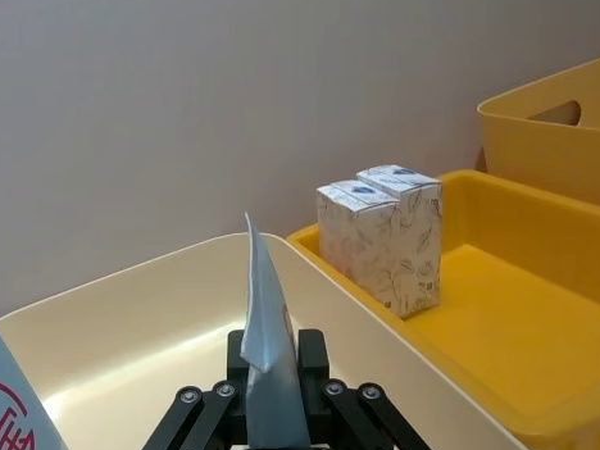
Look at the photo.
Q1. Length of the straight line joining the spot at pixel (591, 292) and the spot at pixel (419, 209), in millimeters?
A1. Just about 133 millimeters.

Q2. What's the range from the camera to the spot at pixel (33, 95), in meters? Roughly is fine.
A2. That's 0.32 meters.

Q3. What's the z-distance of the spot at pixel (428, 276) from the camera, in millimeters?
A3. The spot at pixel (428, 276) sits about 375 millimeters away.

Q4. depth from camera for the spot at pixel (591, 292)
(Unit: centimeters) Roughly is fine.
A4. Looks like 36 centimeters.

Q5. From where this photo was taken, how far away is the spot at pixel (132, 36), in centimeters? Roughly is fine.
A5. It's 33 centimeters away.

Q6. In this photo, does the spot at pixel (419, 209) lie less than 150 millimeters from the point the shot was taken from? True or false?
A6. false

